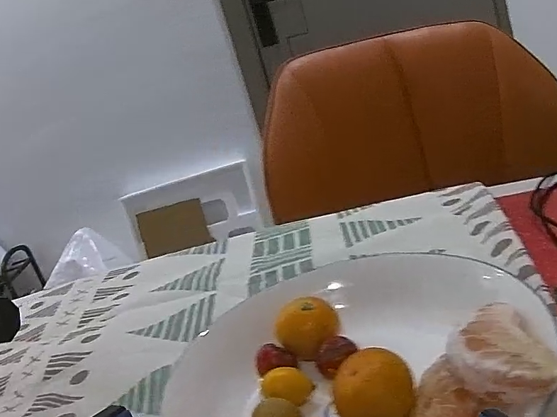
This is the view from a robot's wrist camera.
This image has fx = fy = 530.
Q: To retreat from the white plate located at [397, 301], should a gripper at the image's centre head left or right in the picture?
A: left
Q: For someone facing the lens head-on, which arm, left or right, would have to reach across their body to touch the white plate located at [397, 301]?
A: right
